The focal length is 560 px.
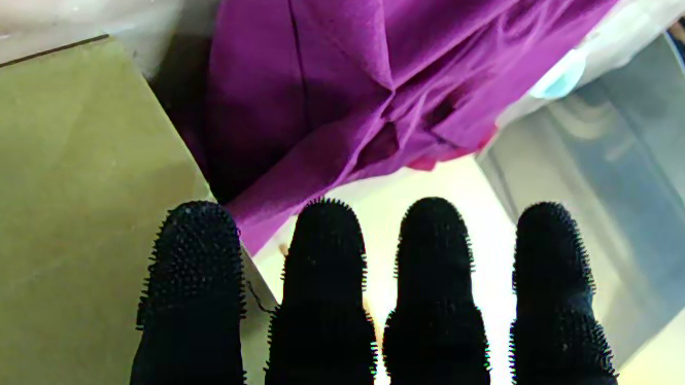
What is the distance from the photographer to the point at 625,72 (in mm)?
940

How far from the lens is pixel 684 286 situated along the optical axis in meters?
0.839

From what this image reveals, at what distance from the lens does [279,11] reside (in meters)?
0.166

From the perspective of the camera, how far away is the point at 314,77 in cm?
18.4

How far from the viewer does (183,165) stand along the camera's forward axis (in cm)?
16.8

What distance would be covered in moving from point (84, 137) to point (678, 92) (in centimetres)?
107.9

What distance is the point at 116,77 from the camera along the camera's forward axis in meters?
0.173

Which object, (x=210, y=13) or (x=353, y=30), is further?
(x=210, y=13)

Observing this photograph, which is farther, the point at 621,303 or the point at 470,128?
the point at 621,303

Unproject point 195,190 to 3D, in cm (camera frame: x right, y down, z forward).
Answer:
(-4.0, -0.1, 16.6)

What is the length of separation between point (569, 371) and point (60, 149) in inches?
5.43

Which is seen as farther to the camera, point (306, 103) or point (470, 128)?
point (470, 128)

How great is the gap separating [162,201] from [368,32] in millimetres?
72

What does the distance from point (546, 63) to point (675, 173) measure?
0.605 m

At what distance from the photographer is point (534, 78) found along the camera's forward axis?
48.0 centimetres

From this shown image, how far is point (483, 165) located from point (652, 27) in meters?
0.321

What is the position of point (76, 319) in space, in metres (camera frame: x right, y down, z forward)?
(-0.062, 0.030, 0.149)

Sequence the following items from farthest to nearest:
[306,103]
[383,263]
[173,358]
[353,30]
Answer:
[383,263] → [306,103] → [353,30] → [173,358]

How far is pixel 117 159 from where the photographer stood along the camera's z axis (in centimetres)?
16.5

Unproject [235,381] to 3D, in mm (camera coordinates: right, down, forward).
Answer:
(-16, 30, 94)

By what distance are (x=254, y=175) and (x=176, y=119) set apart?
0.036 m

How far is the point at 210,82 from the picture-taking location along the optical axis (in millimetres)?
198

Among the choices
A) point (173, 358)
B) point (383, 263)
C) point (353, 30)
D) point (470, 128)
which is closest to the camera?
point (173, 358)
